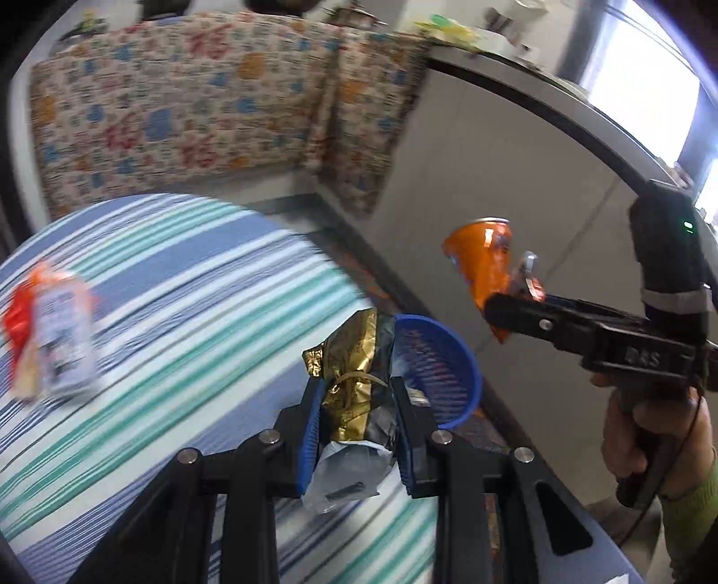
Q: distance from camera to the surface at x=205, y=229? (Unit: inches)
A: 11.6 in.
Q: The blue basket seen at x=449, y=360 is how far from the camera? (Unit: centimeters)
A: 61.7 cm.
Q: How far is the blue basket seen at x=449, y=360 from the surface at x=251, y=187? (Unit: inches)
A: 34.3 in.
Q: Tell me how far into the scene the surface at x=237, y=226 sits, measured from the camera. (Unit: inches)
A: 12.3 in.
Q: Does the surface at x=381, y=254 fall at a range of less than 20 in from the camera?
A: No.
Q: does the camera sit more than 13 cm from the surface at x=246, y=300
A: Yes.
